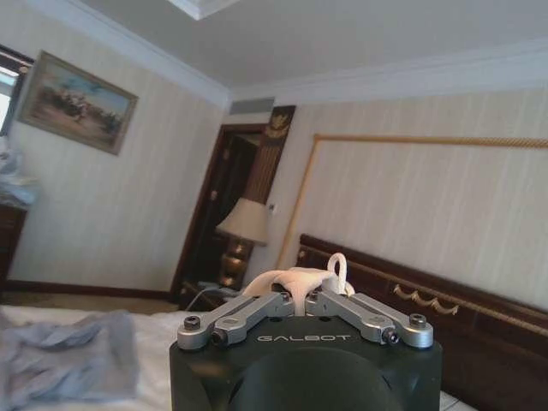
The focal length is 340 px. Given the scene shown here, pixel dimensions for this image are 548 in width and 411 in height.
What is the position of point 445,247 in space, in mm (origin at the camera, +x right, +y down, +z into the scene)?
(940, 206, 1859)

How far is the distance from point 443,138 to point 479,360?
1225mm

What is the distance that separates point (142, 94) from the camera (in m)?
3.262

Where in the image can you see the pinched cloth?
(300, 281)

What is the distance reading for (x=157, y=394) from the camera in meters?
1.052

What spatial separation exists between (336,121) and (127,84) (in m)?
2.008

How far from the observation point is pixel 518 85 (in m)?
1.805

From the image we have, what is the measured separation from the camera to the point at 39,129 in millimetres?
2775

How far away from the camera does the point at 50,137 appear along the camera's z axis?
9.311 ft

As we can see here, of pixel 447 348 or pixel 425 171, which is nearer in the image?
pixel 447 348

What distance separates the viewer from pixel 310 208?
2620mm

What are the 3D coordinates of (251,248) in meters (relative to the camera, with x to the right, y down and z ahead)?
(-0.214, 0.340, 2.956)

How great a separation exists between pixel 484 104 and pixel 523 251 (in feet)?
2.789

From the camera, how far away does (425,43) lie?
2.023 meters

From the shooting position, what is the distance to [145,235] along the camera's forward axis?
11.562 feet

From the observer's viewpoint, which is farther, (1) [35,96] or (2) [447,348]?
(1) [35,96]

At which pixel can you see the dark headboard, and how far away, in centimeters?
(444, 317), 173.4 centimeters

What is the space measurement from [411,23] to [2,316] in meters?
2.337

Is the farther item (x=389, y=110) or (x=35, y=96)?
(x=35, y=96)
